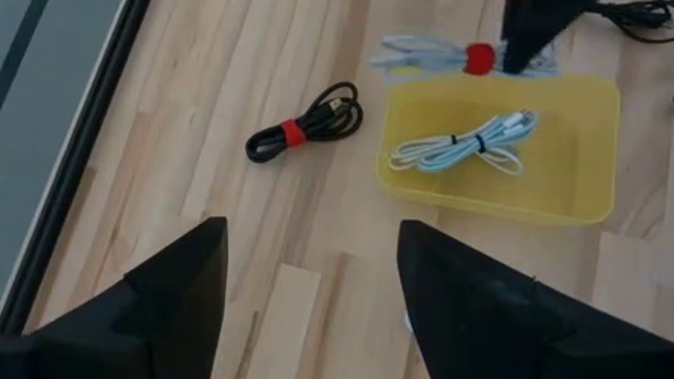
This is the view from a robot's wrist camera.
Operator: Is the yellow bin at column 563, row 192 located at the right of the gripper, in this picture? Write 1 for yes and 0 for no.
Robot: 1
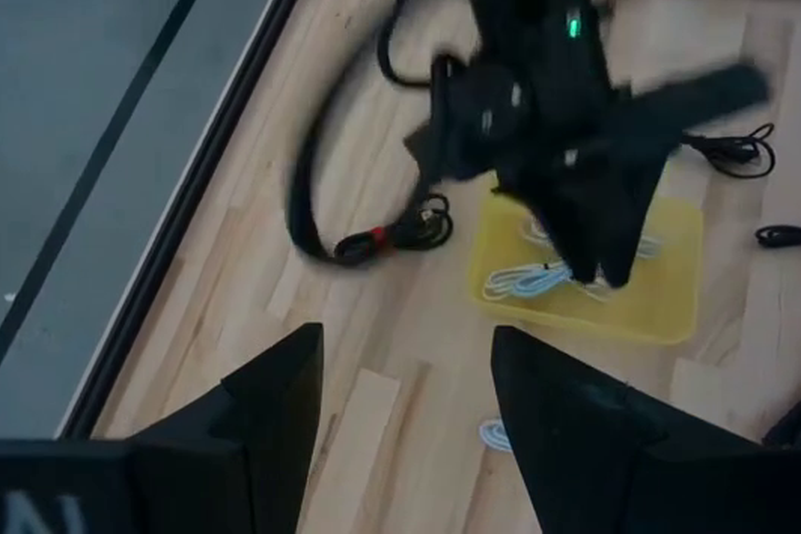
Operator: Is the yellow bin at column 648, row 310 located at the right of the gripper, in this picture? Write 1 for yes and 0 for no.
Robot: 1
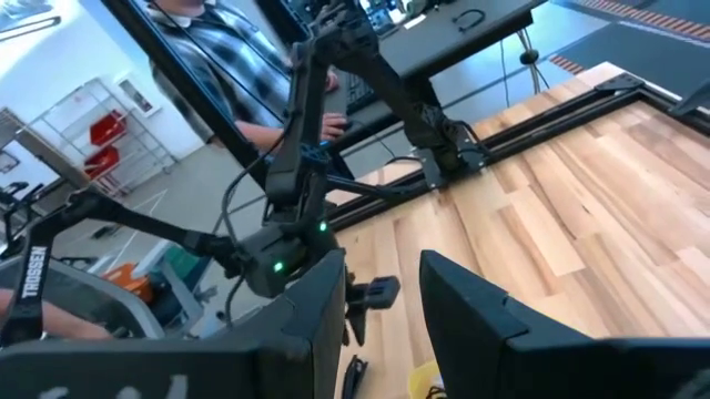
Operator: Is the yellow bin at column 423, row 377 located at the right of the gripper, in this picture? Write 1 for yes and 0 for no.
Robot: 1
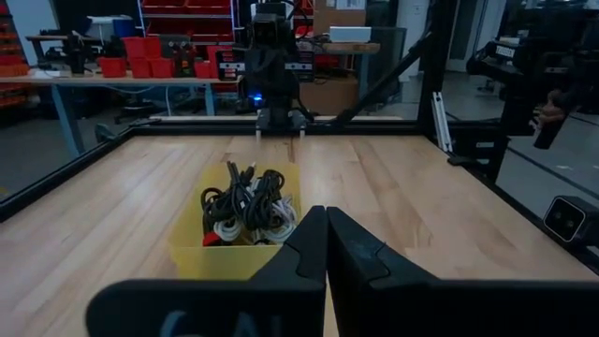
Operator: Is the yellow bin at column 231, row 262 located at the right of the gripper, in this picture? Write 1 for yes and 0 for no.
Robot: 0
